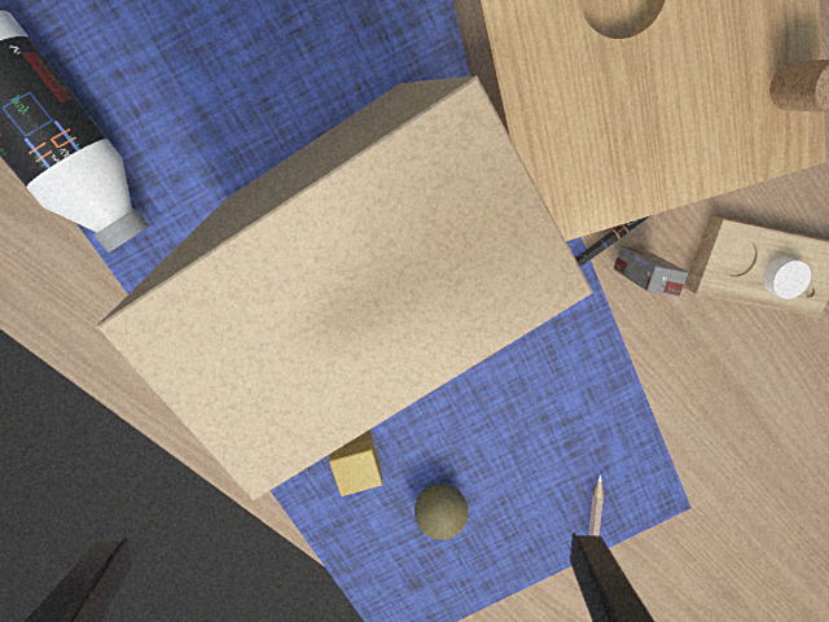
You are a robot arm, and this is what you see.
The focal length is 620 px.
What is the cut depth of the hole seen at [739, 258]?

Roughly 0.3 cm.

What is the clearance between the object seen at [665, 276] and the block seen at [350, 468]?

Roughly 22.1 cm.

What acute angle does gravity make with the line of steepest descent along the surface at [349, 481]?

Roughly 90°.

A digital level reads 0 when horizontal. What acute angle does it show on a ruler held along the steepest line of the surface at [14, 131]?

Roughly 4°.

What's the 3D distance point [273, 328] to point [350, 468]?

Roughly 28.2 cm.

